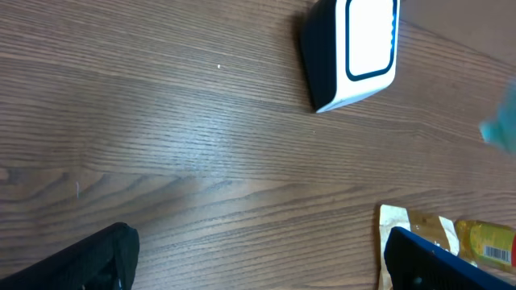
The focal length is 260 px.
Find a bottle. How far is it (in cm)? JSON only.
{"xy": [486, 238], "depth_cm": 38.9}
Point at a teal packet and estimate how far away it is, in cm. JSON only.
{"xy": [497, 128], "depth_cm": 49.9}
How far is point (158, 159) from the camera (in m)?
0.253
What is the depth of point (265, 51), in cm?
30.4
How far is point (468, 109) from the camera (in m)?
0.463
